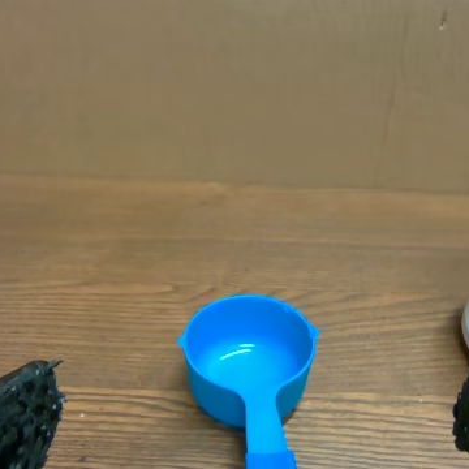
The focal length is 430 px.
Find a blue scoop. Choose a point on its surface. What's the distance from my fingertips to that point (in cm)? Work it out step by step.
Where the fingertips would meet: at (262, 385), depth ~ 9.5 cm
Blue scoop: at (249, 338), depth ~ 32.3 cm
Forward = object depth - fingertip depth = 32.3 - 9.5 = 22.8 cm
Right of the fingertips ~ -1.3 cm
Down from the fingertips ~ 4.5 cm
Total distance = sqrt(forward**2 + right**2 + down**2) = sqrt(22.8**2 + (-1.3)**2 + 4.5**2) = 23.3 cm
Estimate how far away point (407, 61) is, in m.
0.53
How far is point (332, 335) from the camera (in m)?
0.35
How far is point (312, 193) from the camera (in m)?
0.59
